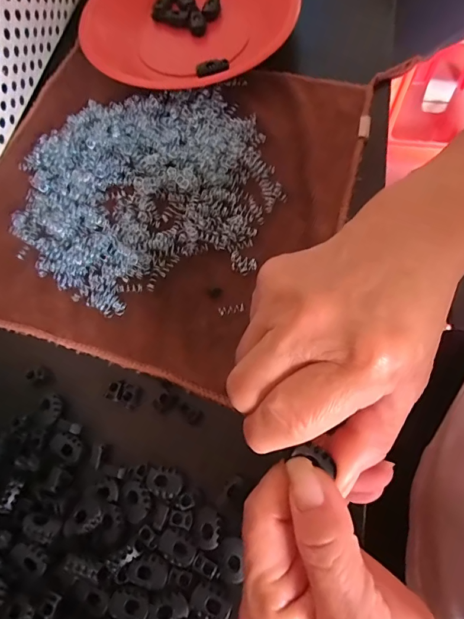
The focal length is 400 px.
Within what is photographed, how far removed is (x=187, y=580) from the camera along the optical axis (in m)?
0.217

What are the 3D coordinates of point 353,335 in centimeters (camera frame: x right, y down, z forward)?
(4.4, 0.9, 14.4)

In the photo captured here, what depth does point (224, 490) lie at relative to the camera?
233 millimetres

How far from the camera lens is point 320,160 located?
0.311 m

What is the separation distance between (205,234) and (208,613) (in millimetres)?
230

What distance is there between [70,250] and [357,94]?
0.849 ft

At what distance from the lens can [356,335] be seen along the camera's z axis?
144 mm

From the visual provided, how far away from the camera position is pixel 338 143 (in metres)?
0.312

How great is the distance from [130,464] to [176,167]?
215 mm

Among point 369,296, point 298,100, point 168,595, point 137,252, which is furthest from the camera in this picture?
point 298,100

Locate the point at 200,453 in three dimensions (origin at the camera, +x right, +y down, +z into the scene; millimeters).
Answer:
(-19, 88, 245)

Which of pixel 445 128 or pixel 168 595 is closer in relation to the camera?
pixel 168 595

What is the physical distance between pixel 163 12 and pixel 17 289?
0.981ft

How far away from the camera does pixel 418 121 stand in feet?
4.121

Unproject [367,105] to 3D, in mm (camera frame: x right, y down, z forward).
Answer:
(109, -163, 319)

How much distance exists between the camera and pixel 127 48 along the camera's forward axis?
1.187 feet

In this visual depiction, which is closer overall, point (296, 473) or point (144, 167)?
point (296, 473)

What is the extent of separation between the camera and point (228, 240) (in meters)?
0.289

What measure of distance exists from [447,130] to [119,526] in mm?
1437

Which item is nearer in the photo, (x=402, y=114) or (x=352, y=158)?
(x=352, y=158)

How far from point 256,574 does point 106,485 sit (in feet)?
0.373

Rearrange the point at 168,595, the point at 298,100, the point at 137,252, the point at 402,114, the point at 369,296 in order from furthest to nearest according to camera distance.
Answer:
1. the point at 402,114
2. the point at 298,100
3. the point at 137,252
4. the point at 168,595
5. the point at 369,296

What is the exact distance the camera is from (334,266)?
6.86 inches
